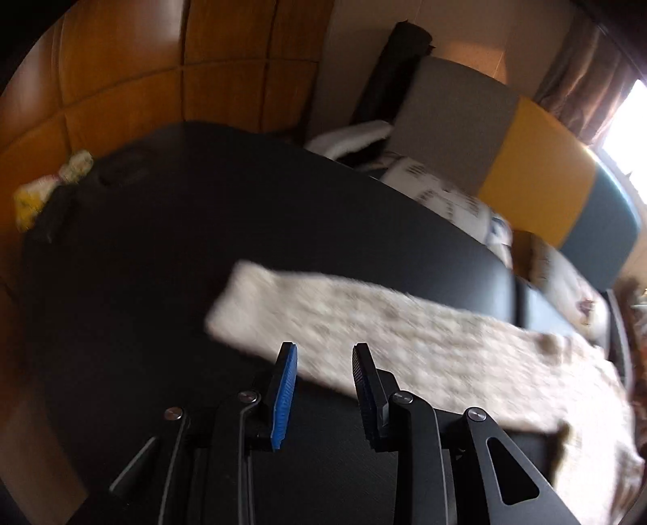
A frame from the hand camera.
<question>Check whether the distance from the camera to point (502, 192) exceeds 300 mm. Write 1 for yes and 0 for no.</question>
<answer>1</answer>
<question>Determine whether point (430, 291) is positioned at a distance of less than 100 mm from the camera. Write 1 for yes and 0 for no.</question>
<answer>0</answer>
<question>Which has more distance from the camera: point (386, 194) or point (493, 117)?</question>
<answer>point (493, 117)</answer>
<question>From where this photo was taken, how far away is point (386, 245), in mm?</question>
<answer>287 mm</answer>
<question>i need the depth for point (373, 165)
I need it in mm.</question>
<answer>594 mm</answer>
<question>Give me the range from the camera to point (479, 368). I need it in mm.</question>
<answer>185 mm</answer>
